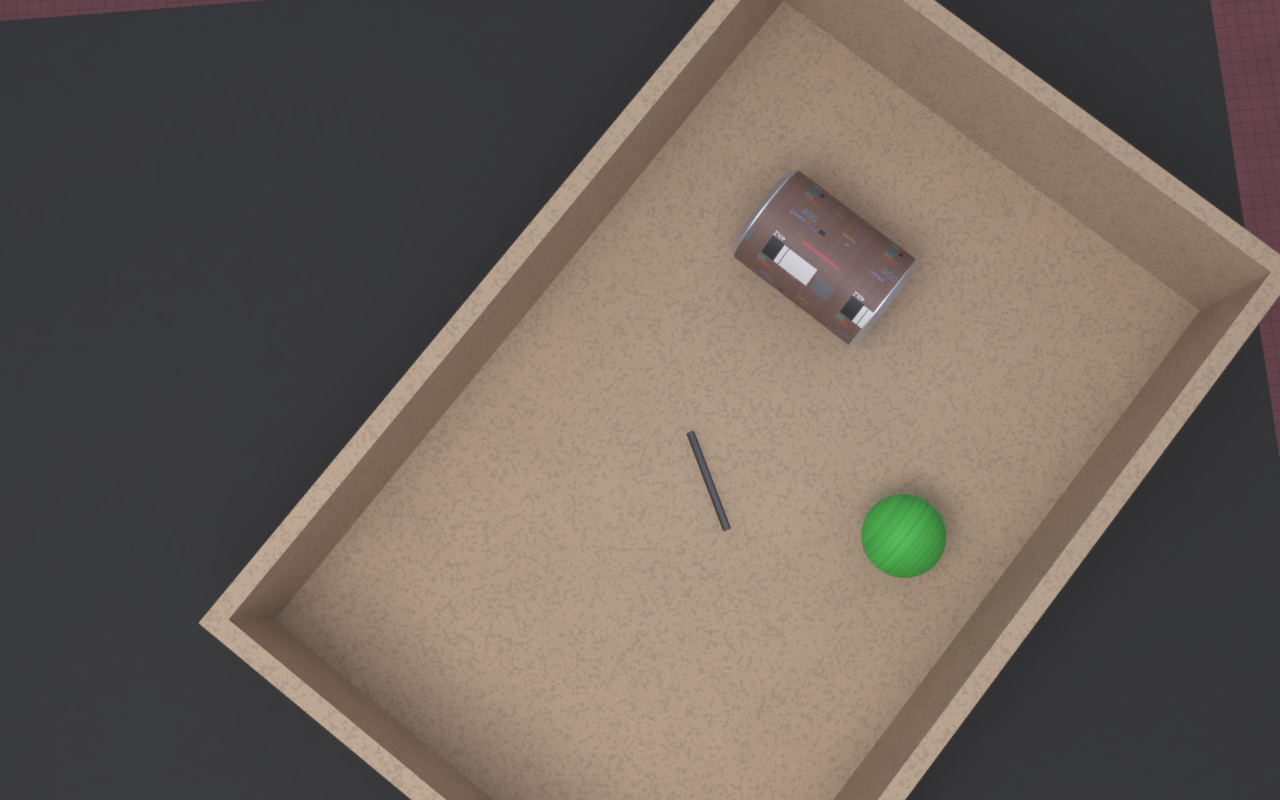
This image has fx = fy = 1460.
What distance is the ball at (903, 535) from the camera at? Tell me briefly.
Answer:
Approximately 0.958 m.
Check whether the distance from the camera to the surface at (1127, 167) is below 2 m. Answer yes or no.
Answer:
Yes
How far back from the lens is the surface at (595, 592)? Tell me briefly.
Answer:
Roughly 1.007 m.
